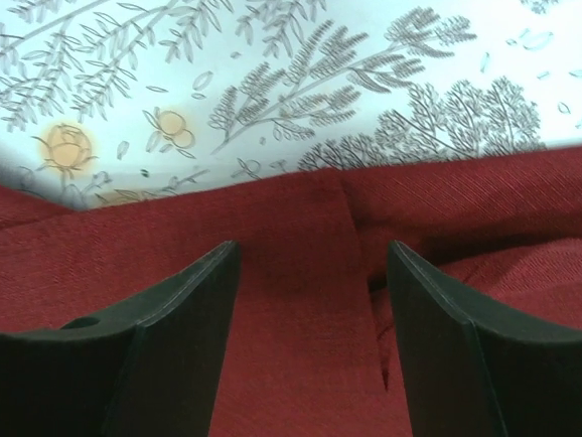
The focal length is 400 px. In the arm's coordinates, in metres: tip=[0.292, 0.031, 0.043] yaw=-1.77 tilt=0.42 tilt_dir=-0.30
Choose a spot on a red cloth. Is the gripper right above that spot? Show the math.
Red cloth: pixel (533, 228)
Going straight down, the gripper lands at: (310, 232)
Gap right in the image ≈ 0.099 m
Gap up in the image ≈ -0.006 m
Image right, in the arm's axes = (cos(yaw), sin(yaw)) = (cos(-1.77), sin(-1.77)) = (-0.198, -0.980)
Image up, in the arm's axes = (-sin(yaw), cos(yaw)) = (0.980, -0.198)
Move = gap right * image right + gap up * image up = 0.099 * (-0.198, -0.980) + (-0.006) * (0.980, -0.198) = (-0.025, -0.096) m
Target = tip + move = (0.292, 0.031) + (-0.025, -0.096) = (0.267, -0.065) m
Length of the move = sqrt((-0.025)^2 + (-0.096)^2) = 0.099 m
Lined up (within 0.02 m)? 0.099 >= 0.02, so no
